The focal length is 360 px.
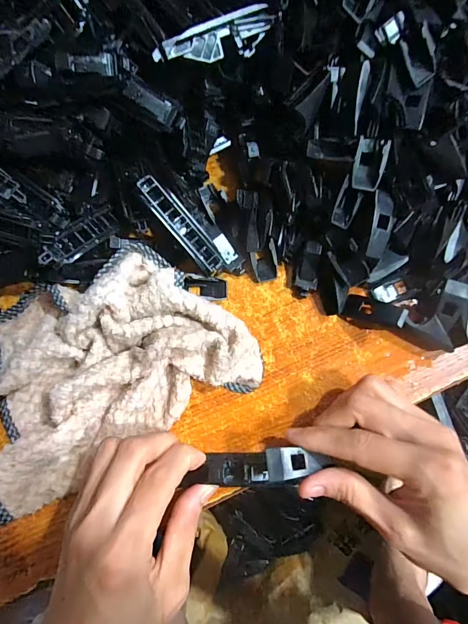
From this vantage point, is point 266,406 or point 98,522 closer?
point 98,522

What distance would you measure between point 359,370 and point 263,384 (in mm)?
67

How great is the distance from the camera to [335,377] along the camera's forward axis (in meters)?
0.245

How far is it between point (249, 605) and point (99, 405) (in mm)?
460

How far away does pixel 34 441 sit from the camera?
0.703 ft

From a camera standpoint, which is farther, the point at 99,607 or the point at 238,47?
the point at 238,47

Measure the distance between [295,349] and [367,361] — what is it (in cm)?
5.0

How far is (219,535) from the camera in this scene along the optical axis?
1.850 feet

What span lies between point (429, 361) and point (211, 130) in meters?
0.222

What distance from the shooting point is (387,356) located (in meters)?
0.248

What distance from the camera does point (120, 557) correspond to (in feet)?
0.524

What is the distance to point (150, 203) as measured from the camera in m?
0.234

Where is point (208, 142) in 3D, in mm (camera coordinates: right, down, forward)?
(-18, -121, 256)

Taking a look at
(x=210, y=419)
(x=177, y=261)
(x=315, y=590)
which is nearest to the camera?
(x=210, y=419)

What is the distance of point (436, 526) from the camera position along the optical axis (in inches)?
6.79

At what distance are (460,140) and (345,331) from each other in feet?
0.472

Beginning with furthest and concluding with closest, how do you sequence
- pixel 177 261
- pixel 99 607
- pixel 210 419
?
pixel 177 261 → pixel 210 419 → pixel 99 607

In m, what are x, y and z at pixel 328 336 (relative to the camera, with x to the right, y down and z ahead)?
(0.066, 0.017, 0.253)

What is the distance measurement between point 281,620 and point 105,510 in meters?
0.448

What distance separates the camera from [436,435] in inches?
7.26

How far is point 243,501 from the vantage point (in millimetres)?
602

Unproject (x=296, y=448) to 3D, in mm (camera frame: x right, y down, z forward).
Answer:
(36, 78, 205)

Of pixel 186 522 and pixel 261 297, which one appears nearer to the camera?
pixel 186 522
